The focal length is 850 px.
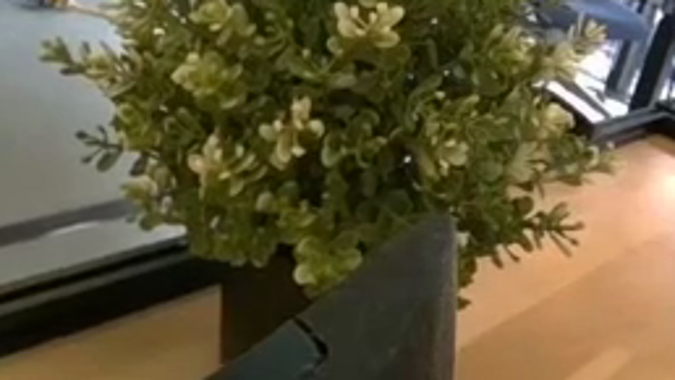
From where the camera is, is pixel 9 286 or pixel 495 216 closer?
pixel 495 216

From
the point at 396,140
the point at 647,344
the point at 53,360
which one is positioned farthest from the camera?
the point at 647,344

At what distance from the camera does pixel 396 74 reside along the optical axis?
26.6 cm

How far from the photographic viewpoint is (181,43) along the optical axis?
0.28 m

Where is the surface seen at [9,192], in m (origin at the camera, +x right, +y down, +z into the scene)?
(-0.711, -0.002, 2.035)

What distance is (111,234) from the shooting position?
1964 mm

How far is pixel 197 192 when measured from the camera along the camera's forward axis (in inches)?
10.78

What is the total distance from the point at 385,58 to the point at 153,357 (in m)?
0.18

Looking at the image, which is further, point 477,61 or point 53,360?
point 53,360

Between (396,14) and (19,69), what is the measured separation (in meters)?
2.59

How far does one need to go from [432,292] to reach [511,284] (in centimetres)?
43.3

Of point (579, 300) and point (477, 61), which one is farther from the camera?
point (579, 300)

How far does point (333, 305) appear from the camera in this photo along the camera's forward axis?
0.08 metres

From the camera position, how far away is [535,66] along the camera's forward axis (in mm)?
289

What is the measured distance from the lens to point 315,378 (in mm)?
68

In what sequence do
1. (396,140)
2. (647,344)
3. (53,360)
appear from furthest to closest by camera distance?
(647,344), (53,360), (396,140)

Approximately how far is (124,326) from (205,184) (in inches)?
5.99

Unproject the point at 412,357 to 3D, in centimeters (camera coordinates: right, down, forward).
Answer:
(0.7, 1.5, 7.8)

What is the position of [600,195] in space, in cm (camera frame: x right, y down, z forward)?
(20.7, 0.5, 64.7)

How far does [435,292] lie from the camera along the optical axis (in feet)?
0.28

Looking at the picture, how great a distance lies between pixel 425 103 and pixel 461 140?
0.02 metres

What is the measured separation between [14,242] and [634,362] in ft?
5.35

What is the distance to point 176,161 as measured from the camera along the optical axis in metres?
0.28
